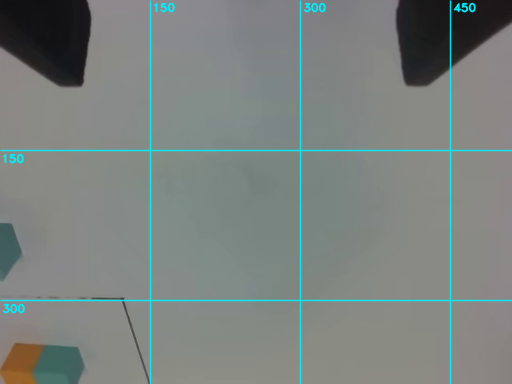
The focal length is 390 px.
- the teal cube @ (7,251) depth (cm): 41.7
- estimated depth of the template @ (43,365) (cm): 50.8
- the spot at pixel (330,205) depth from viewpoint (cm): 39.8
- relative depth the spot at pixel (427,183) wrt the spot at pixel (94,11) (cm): 7.9
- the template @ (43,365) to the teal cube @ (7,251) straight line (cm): 18.1
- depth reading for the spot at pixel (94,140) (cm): 36.4
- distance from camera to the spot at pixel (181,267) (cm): 44.8
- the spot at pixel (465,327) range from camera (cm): 49.5
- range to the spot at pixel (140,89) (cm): 33.7
